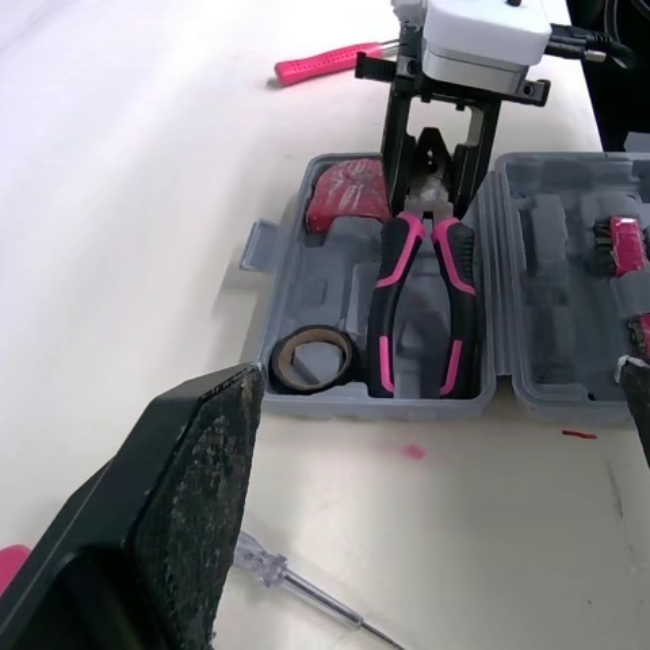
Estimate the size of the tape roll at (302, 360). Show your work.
Physical span ≈ 4.3 cm
Edges: (270, 360), (356, 360)
Span in the image = 356 - 270 = 86 px
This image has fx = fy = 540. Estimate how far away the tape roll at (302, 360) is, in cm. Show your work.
Depth = focal length * physical span / span in the image = 540 * 4.3 / 86 = 27.0 cm
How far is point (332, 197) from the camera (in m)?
0.339
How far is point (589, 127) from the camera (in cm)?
39.2
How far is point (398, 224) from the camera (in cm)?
27.2
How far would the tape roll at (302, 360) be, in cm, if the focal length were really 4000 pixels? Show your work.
Depth = focal length * physical span / span in the image = 4000 * 4.3 / 86 = 200.0 cm
